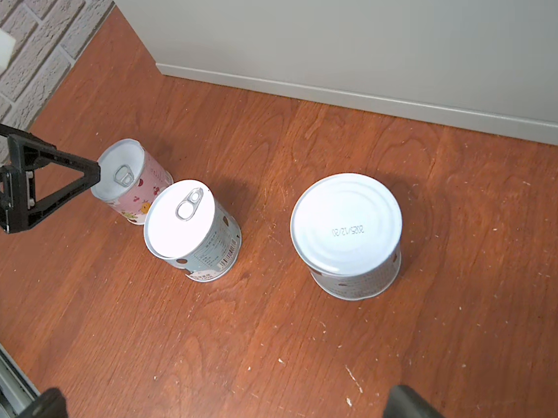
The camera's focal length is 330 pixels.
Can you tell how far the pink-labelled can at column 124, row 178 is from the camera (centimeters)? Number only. 33.9
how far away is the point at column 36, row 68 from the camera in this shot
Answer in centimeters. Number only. 62.4
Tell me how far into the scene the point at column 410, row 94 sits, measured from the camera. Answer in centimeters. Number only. 31.9
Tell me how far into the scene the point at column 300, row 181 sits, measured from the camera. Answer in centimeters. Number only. 34.7
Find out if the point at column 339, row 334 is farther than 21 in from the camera no
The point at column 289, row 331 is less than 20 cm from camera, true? no
